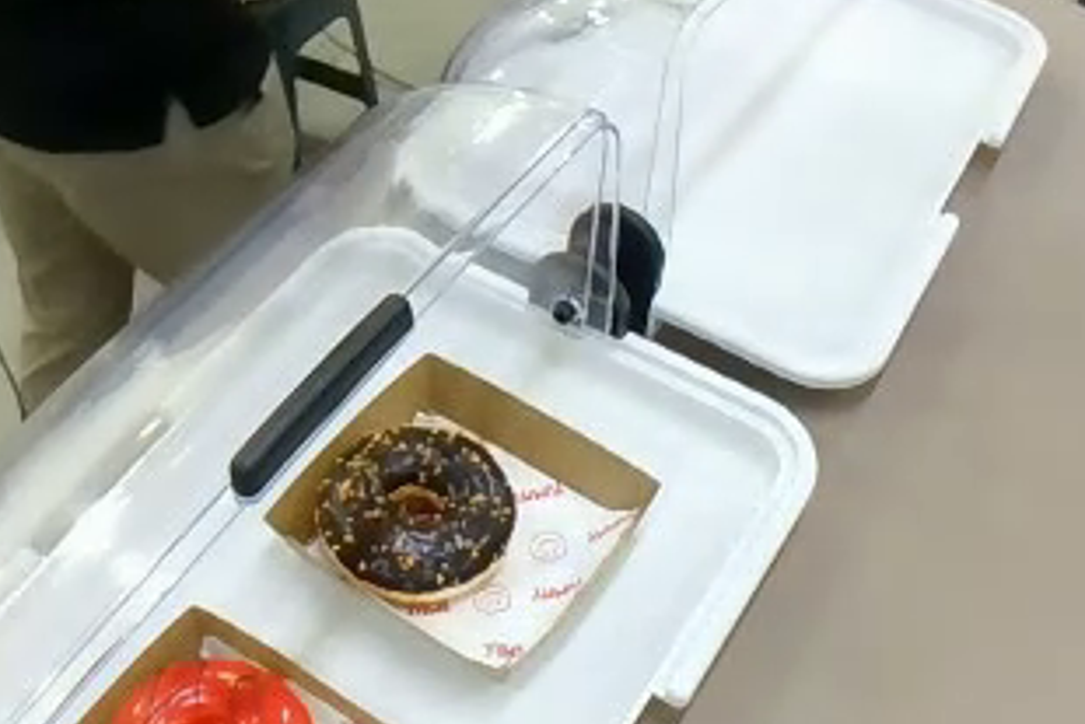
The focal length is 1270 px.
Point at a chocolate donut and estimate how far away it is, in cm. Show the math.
Location: (421, 508)
Edge pixels: (352, 576), (481, 447)
Apparent size = sqrt((481 - 352)^2 + (576 - 447)^2) = 182 px
Actual size ≈ 9.0 cm
Depth = focal length * actual size / apparent size = 1270 * 9.0 / 182 = 62.8 cm
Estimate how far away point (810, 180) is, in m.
0.77
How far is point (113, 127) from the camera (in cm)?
80.8
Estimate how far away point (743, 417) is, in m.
0.64
